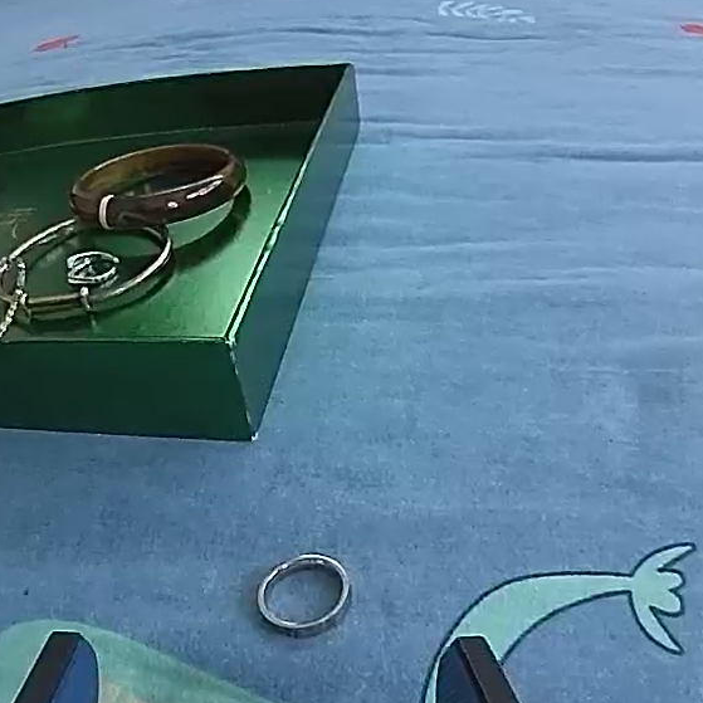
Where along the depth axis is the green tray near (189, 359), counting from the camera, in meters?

0.20 m.

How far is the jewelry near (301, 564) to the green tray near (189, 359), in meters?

0.06 m.

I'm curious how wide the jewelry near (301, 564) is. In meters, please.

0.02 m.

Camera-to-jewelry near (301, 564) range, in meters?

0.18 m.

